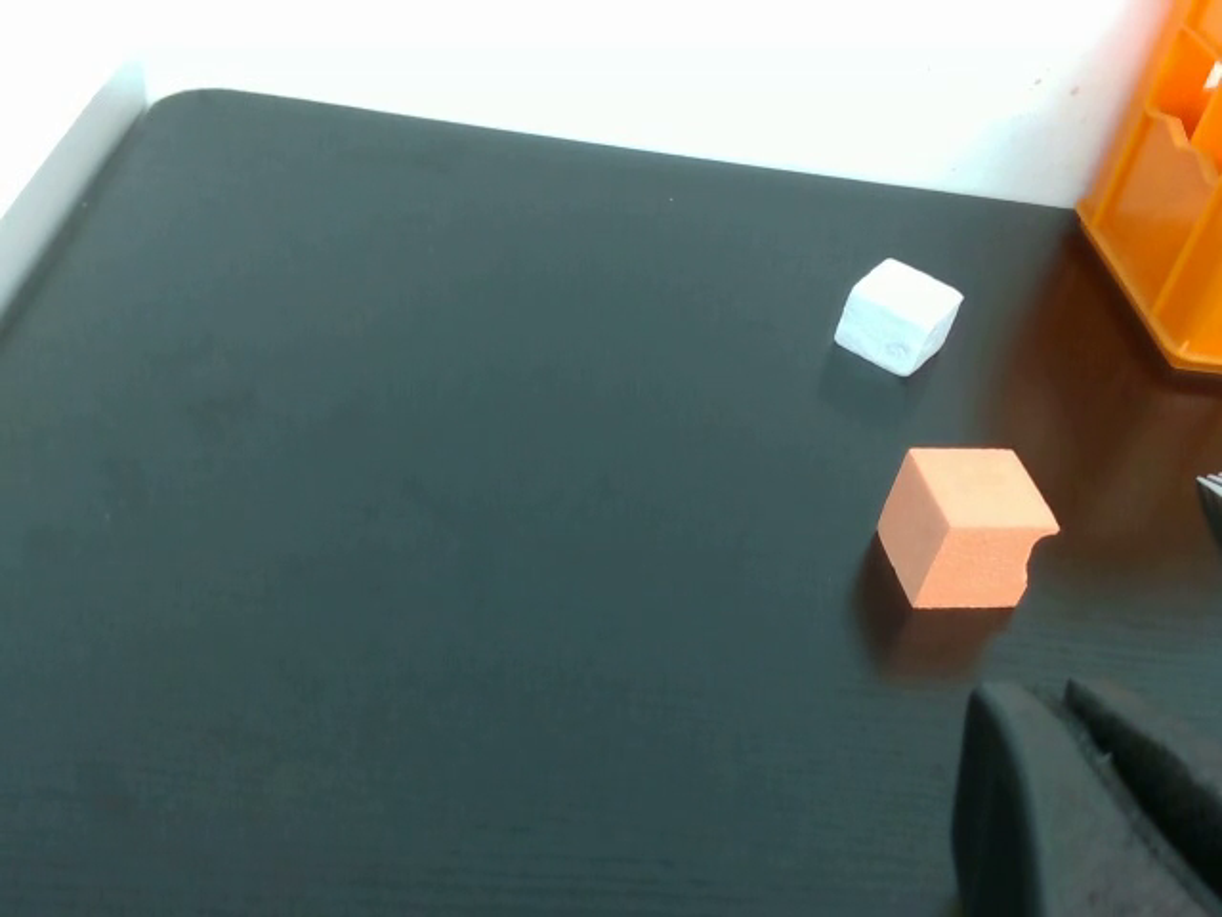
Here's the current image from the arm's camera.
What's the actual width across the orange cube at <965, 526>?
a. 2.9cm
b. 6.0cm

b

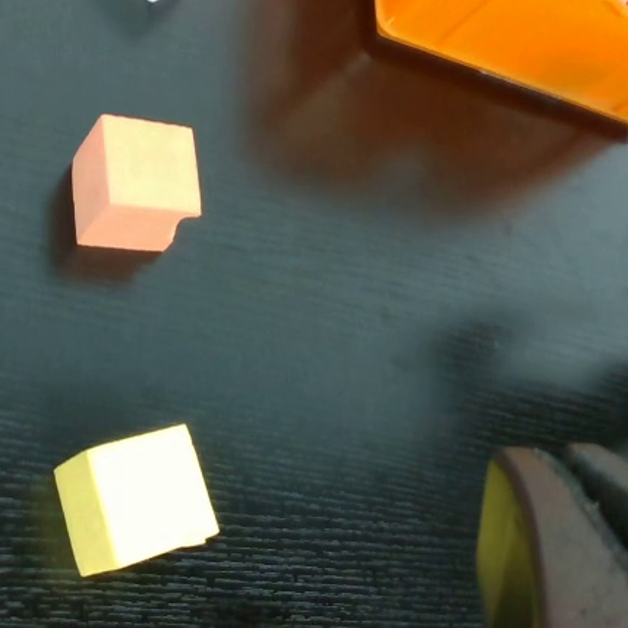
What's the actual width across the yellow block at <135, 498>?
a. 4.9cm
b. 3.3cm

a

